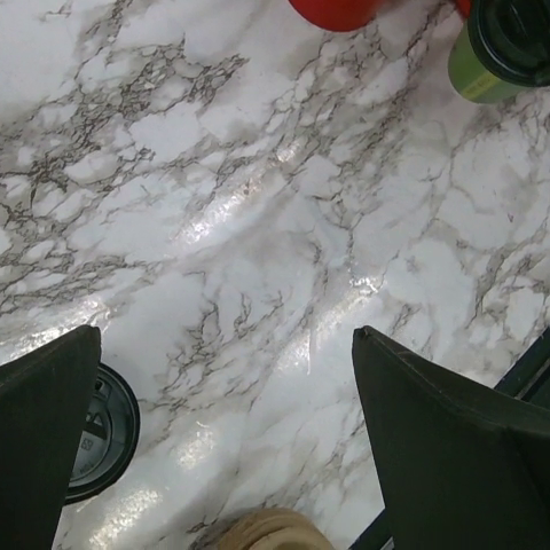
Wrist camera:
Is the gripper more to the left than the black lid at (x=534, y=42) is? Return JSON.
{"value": true}
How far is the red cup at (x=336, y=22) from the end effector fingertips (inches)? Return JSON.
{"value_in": 14.6}
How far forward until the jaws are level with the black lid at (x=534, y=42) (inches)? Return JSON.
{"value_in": 8.1}
